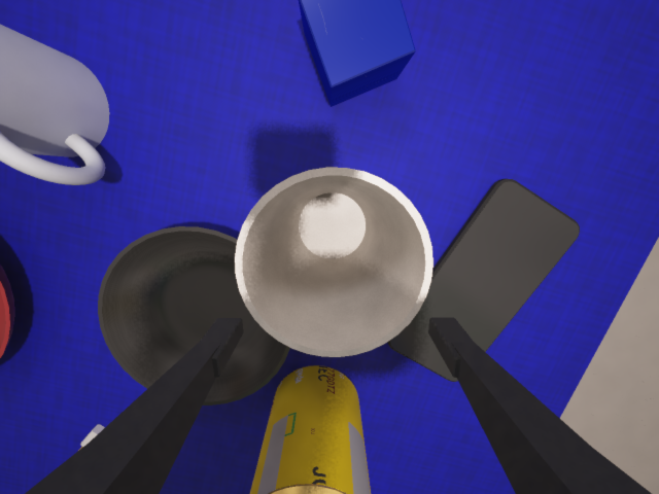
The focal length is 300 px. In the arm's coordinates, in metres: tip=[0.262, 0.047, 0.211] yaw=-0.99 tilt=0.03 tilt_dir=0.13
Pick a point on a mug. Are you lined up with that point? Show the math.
Mug: pixel (49, 111)
Spot straight below the gripper: (332, 254)
Offset right in the picture ≈ -0.161 m
Offset up in the picture ≈ 0.095 m
Picture right, in the arm's axes = (cos(yaw), sin(yaw)) = (cos(-0.99), sin(-0.99)) = (0.549, -0.836)
Picture up, in the arm's axes = (-sin(yaw), cos(yaw)) = (0.836, 0.549)
Move = offset right × picture right + offset up × picture up = -0.161 × (0.549, -0.836) + 0.095 × (0.836, 0.549) = (-0.009, 0.187) m
New position = tip + move = (0.262, 0.047) + (-0.009, 0.187) = (0.253, 0.234) m
Length of the move = √((-0.009)² + 0.187²) = 0.187 m
Lined up (within 0.02 m)? 0.187 ≥ 0.02, so no
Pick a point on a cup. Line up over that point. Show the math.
Cup: pixel (334, 261)
Spot straight below the gripper: (332, 254)
Offset right in the picture ≈ 0.001 m
Offset up in the picture ≈ -0.004 m
Picture right, in the arm's axes = (cos(yaw), sin(yaw)) = (cos(-0.99), sin(-0.99)) = (0.549, -0.836)
Picture up, in the arm's axes = (-sin(yaw), cos(yaw)) = (0.836, 0.549)
Move = offset right × picture right + offset up × picture up = 0.001 × (0.549, -0.836) + (-0.004) × (0.836, 0.549) = (-0.003, -0.003) m
New position = tip + move = (0.262, 0.047) + (-0.003, -0.003) = (0.259, 0.044) m
Length of the move = √((-0.003)² + (-0.003)²) = 0.004 m
Lined up already (within 0.02 m)? 0.004 < 0.02, so yes
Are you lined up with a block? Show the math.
Block: pixel (356, 43)
Spot straight below the gripper: (332, 254)
Offset right in the picture ≈ 0.013 m
Offset up in the picture ≈ 0.127 m
Picture right, in the arm's axes = (cos(yaw), sin(yaw)) = (cos(-0.99), sin(-0.99)) = (0.549, -0.836)
Picture up, in the arm's axes = (-sin(yaw), cos(yaw)) = (0.836, 0.549)
Move = offset right × picture right + offset up × picture up = 0.013 × (0.549, -0.836) + 0.127 × (0.836, 0.549) = (0.113, 0.059) m
New position = tip + move = (0.262, 0.047) + (0.113, 0.059) = (0.375, 0.106) m
Length of the move = √(0.113² + 0.059²) = 0.127 m
Lined up (within 0.02 m)? 0.127 ≥ 0.02, so no
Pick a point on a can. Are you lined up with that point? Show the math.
Can: pixel (313, 437)
Spot straight below the gripper: (332, 254)
Offset right in the picture ≈ -0.013 m
Offset up in the picture ≈ -0.098 m
Picture right, in the arm's axes = (cos(yaw), sin(yaw)) = (cos(-0.99), sin(-0.99)) = (0.549, -0.836)
Picture up, in the arm's axes = (-sin(yaw), cos(yaw)) = (0.836, 0.549)
Move = offset right × picture right + offset up × picture up = -0.013 × (0.549, -0.836) + (-0.098) × (0.836, 0.549) = (-0.089, -0.043) m
New position = tip + move = (0.262, 0.047) + (-0.089, -0.043) = (0.173, 0.004) m
Length of the move = √((-0.089)² + (-0.043)²) = 0.099 m
Lined up (within 0.02 m)? 0.099 ≥ 0.02, so no
